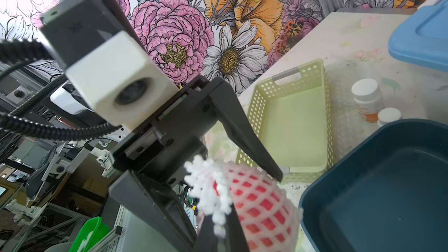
Query: how long is the pill bottle at (365, 89) actually, not in the image
Tell me briefly.
Result: A ruler laid along the pill bottle at (365, 89) would read about 3.5 in.
Query: What depth would a depth sensor at the camera report for the bright green plastic lattice basket at (289, 109)? Tell me briefly.
Result: The bright green plastic lattice basket at (289, 109) appears at a camera distance of 20.9 in.
Query: The pill bottle at (365, 89) — depth? Tell me briefly.
Result: Seen from the camera, the pill bottle at (365, 89) lies at a depth of 13.0 in.
